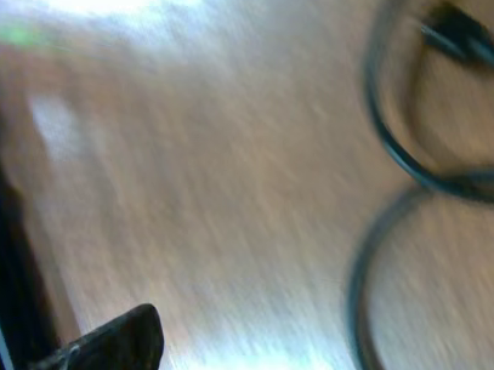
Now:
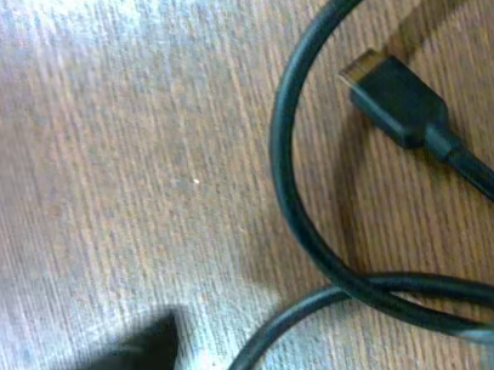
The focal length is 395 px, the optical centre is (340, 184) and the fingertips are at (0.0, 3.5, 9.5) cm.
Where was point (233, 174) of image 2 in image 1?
[342, 101]
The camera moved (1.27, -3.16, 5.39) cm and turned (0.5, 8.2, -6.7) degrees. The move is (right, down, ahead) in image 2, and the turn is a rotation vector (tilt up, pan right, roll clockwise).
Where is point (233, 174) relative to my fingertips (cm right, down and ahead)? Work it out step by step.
In image 1: (342, 101)
Lens distortion: small
Without the rotation = (342, 101) rotated by (-0.5, -8.2, 6.7) degrees = (295, 101)
Shift in y = 101 - 174 = -73 px
Pixels from centre = 101 - 184 = -83 px
Depth = (focal length · move down - pixels from centre · move ahead) / shift = (395 · (-3.16) - (-83) · 5.39) / (-73) = (-1248.2 - (-447.37)) / (-73) = -800.83 / (-73) = 11.0 cm
Right of the camera = (x - centre x) · depth / focal length = (233 - 340) · 11.0 / 395 = -3.0 cm
Down from the camera = (y - centre y) · depth / focal length = (174 - 184) · 11.0 / 395 = -0.3 cm
From the fingertips = (right, down, depth) - fingertips = (-3.0, -0.3, 11.0) - (0.0, 3.5, 9.5) = (-3.0, -3.8, 1.5) cm
Is that point where the fingertips would close? no
